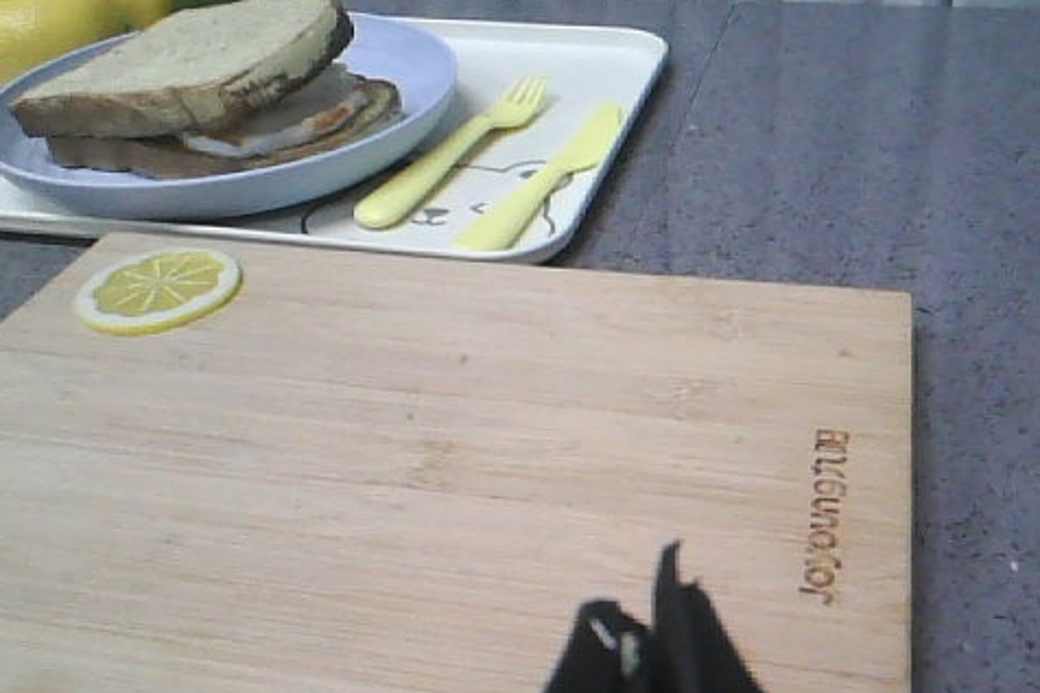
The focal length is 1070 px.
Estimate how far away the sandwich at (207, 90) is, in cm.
48.1
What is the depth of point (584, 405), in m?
0.35
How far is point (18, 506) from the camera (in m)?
0.32
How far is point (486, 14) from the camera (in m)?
0.72
